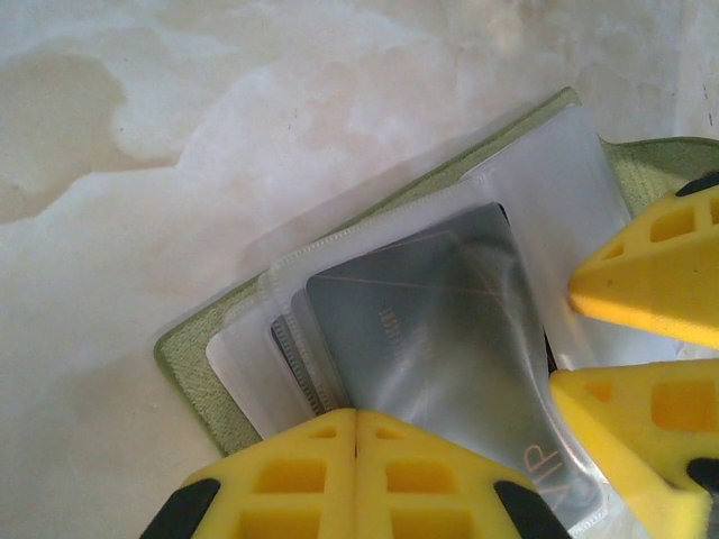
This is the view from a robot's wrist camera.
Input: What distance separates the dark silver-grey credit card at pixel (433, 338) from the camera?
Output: Approx. 10.4 cm.
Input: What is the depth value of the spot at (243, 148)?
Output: Approx. 9.8 cm.
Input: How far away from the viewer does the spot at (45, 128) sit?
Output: Approx. 8.0 cm.
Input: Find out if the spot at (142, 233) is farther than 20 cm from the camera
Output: No.
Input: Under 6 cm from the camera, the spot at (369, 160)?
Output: No.
